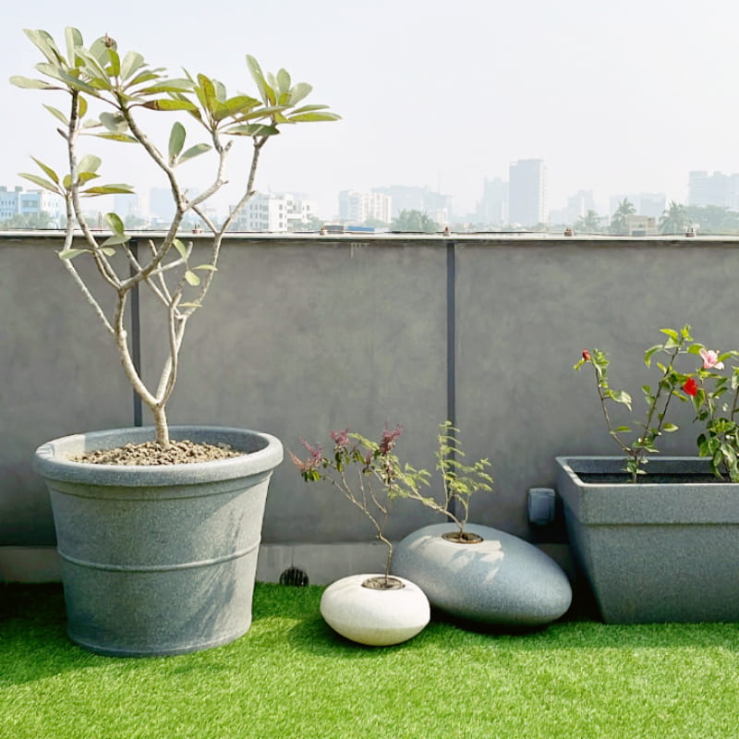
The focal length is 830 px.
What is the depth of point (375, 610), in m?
2.412
